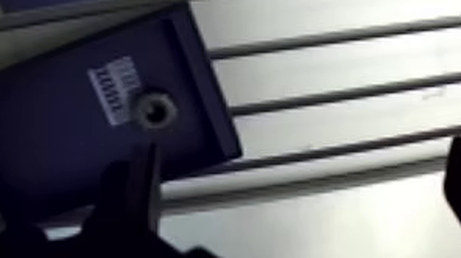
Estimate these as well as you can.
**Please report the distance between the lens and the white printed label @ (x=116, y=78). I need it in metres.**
0.462 m.

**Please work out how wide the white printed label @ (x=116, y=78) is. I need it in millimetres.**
36 mm.

